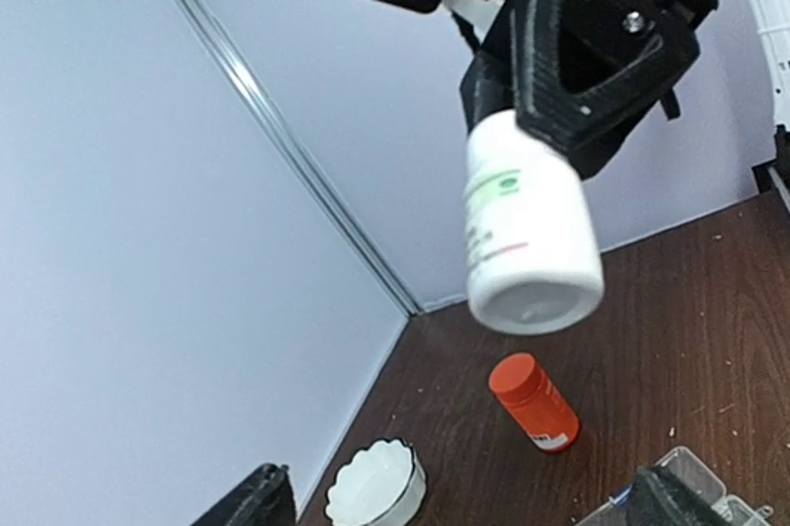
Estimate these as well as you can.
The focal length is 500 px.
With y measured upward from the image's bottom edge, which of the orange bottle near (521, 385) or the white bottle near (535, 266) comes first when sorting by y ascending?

The orange bottle

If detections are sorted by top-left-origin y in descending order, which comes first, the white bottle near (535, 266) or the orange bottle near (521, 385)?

The orange bottle

